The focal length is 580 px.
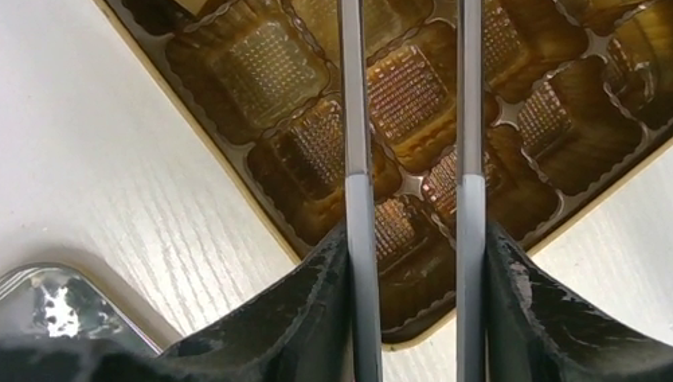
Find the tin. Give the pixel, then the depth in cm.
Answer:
[250,63], 23.4 cm

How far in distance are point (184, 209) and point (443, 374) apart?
136 mm

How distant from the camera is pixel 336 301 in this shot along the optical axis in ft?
0.325

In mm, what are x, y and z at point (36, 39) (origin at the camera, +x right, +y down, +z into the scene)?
(-115, -59, 242)

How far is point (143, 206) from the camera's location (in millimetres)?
252

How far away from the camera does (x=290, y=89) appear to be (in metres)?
0.234

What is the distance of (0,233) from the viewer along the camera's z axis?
25.0 centimetres

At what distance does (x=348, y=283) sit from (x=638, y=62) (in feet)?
0.595

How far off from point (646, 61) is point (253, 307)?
0.205 metres

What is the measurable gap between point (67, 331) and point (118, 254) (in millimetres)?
36

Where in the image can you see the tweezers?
[356, 77]

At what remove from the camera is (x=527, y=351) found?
69 millimetres

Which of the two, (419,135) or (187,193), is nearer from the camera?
(419,135)

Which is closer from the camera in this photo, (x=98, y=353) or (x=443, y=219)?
(x=98, y=353)

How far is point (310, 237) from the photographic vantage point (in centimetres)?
20.8

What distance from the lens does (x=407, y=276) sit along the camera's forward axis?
22.4 cm

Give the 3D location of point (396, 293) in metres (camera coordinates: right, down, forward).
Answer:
(0.023, 0.039, 0.221)

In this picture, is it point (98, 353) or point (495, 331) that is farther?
point (495, 331)

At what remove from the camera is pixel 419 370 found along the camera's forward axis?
0.874 feet
